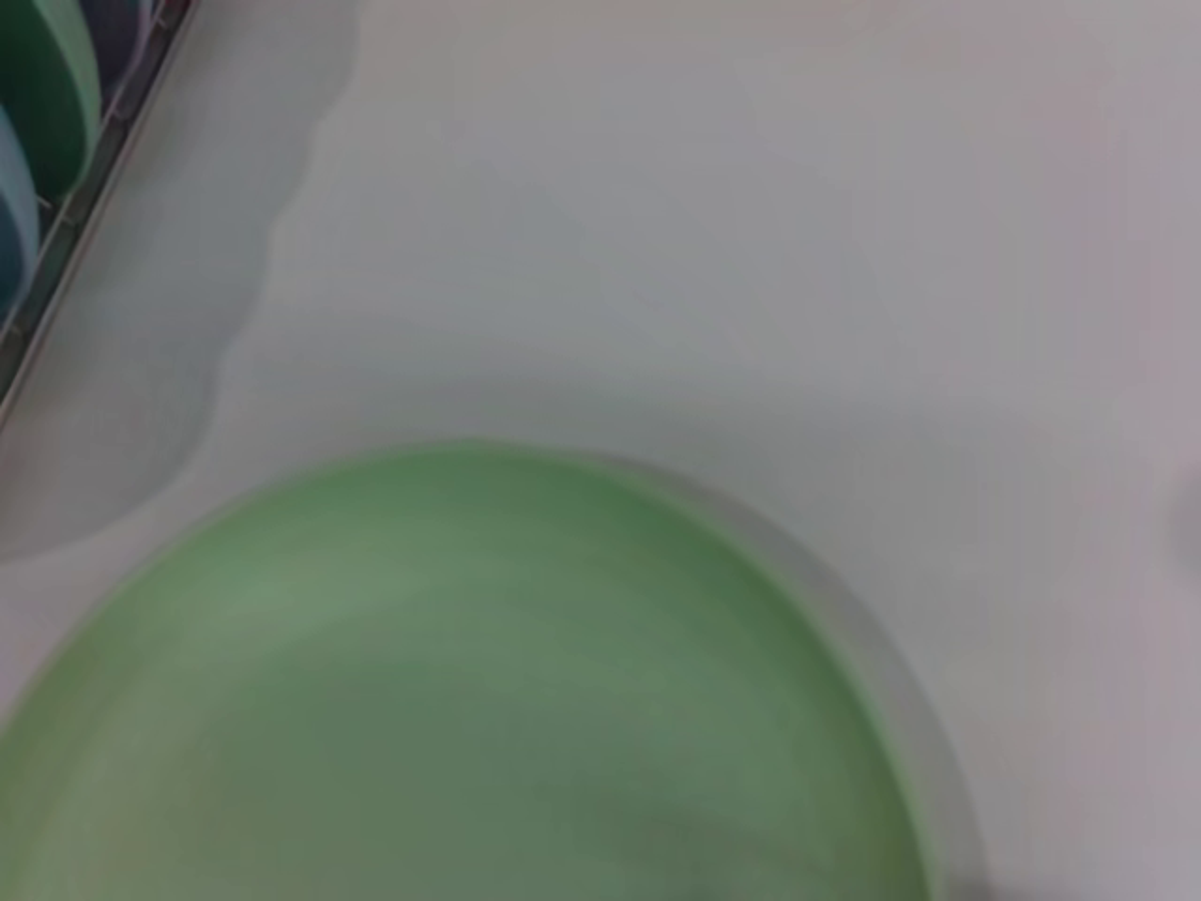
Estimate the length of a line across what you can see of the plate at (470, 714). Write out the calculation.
Physical span ≈ 19.2 cm
Edges: (44, 671), (907, 671)
Span in the image = 907 - 44 = 863 px
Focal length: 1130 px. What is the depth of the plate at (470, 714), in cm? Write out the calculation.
Distance from the camera = focal length · physical span / span in the image = 1130 · 19.2 / 863 = 25.1 cm
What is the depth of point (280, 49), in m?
0.350
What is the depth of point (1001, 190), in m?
0.281
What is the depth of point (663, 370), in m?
0.280
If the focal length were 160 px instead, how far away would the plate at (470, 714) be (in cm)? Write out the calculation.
Distance from the camera = focal length · physical span / span in the image = 160 · 19.2 / 863 = 3.6 cm
